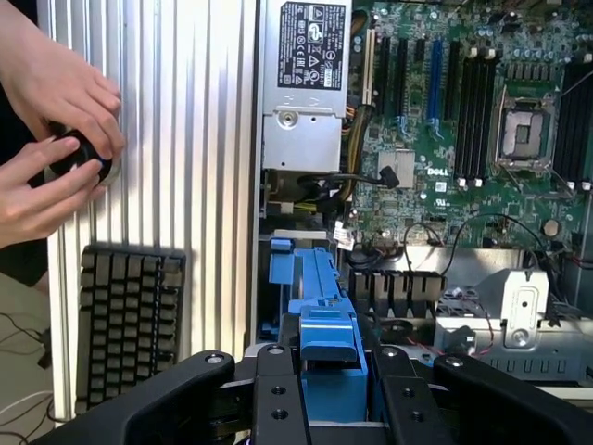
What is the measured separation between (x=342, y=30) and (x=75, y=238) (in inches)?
16.12

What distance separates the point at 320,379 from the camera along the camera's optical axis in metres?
0.108

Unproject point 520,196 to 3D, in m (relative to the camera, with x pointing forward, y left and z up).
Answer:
(0.456, -0.283, 0.038)

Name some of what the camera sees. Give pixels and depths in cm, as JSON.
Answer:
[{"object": "keyboard", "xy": [130, 314], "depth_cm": 44.6}, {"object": "motherboard", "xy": [445, 120], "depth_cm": 44.0}, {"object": "small black knob", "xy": [78, 154], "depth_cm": 39.8}]

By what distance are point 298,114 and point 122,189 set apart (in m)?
0.286

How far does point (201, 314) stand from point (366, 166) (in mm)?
289

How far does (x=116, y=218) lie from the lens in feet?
1.535

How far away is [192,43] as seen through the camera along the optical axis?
1.446 feet

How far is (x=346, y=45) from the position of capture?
286 millimetres

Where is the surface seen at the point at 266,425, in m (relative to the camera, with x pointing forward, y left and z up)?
(0.073, 0.006, -0.040)

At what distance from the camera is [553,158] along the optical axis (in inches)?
17.67

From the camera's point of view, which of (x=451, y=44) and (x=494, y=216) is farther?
(x=494, y=216)

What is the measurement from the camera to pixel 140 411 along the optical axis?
7.9cm

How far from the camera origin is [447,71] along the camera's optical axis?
16.95 inches

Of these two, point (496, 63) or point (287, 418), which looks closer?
point (287, 418)

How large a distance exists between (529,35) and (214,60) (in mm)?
379

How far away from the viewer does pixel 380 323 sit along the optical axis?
37.9cm

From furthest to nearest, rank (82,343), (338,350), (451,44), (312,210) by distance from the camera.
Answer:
(82,343), (451,44), (312,210), (338,350)
